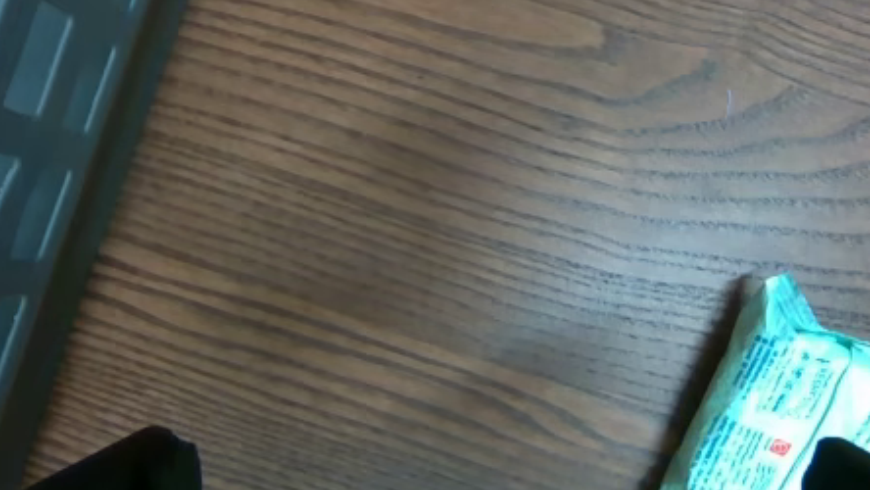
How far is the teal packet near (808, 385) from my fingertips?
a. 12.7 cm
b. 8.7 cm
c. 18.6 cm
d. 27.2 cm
a
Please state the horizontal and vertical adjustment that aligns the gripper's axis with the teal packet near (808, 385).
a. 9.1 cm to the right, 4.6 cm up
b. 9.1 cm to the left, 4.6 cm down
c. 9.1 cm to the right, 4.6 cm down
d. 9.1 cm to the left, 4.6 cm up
c
